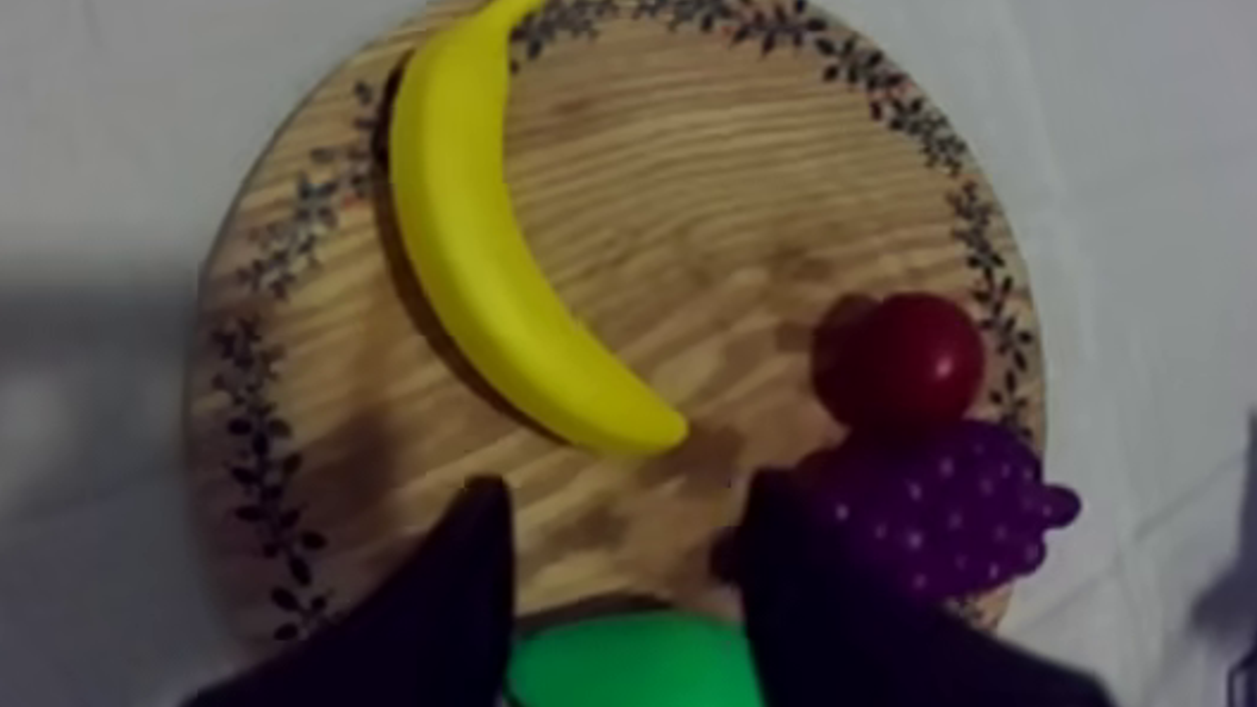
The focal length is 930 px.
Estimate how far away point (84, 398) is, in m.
0.252
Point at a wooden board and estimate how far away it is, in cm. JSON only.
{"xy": [746, 182], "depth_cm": 33.3}
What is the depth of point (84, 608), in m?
0.246
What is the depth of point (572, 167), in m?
0.309
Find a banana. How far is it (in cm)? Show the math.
Location: (546, 365)
Endpoints: (443, 29), (581, 442)
Span in the image = √((581 - 443)² + (442 - 29)²) = 435 px
True span ≈ 13.3 cm
Depth = focal length · true span / span in the image = 930 · 13.3 / 435 = 28.4 cm
